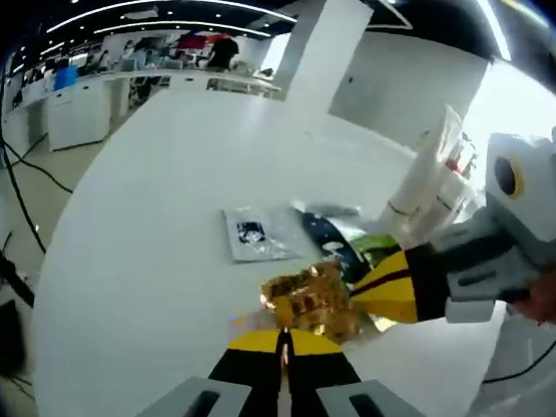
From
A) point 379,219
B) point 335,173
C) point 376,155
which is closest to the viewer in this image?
point 379,219

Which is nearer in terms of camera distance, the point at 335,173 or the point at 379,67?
the point at 335,173

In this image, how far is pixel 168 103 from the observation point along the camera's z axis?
506 millimetres

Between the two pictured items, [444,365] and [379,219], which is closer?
[444,365]

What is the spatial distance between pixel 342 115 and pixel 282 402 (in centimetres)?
350.5

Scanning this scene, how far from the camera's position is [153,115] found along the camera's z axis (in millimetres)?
396

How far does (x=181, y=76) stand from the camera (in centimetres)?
166.7

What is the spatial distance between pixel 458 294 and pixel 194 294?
6.38 inches

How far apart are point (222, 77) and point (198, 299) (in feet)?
8.14

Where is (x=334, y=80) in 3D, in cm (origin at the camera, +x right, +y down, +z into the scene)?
(71.6, -173.1, 239.6)

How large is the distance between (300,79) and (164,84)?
2397 mm

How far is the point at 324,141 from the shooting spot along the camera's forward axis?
52.3 cm

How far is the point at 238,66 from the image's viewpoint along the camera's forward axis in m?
3.36

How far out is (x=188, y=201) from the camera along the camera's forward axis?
197 mm

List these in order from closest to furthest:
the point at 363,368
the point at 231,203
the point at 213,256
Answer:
1. the point at 363,368
2. the point at 213,256
3. the point at 231,203

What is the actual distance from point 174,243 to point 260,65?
5267 millimetres

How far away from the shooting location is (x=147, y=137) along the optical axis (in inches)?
11.67

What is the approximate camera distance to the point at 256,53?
396.6 centimetres

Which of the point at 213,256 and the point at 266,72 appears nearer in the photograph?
the point at 213,256

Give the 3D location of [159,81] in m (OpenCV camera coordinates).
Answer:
(-2.068, -2.292, 2.816)

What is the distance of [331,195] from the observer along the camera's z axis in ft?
0.94

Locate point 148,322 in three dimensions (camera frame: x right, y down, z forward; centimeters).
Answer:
(-8.1, 6.7, 9.9)

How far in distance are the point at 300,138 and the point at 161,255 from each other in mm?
414
